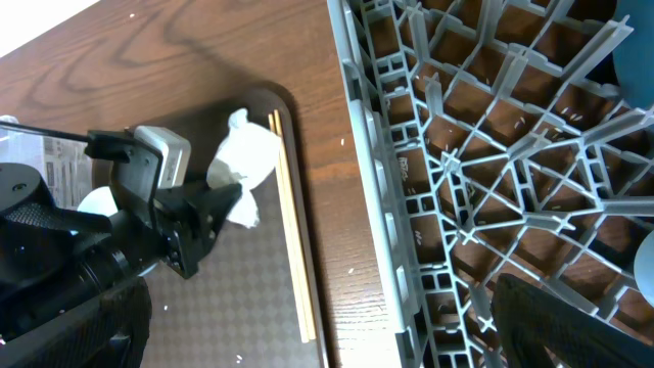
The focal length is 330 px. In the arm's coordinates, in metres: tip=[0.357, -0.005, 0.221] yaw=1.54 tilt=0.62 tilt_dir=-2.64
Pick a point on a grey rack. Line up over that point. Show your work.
Grey rack: at (439, 342)
Going straight down, the gripper lands at: (395, 253)
Offset right in the picture ≈ 0.025 m
Offset up in the picture ≈ -0.083 m
Picture right, in the arm's axes = (cos(yaw), sin(yaw)) = (cos(1.54), sin(1.54)) = (0.031, 1.000)
Picture up, in the arm's axes = (-sin(yaw), cos(yaw)) = (-1.000, 0.031)
Move = offset right · picture right + offset up · picture up = 0.025 · (0.031, 1.000) + (-0.083) · (-1.000, 0.031) = (0.084, 0.022) m
Target = tip + move = (0.357, -0.005) + (0.084, 0.022) = (0.441, 0.017) m
Distance to move = √(0.084² + 0.022²) = 0.087 m
Lined up before the move (within 0.02 m)? 0.087 ≥ 0.02, so no
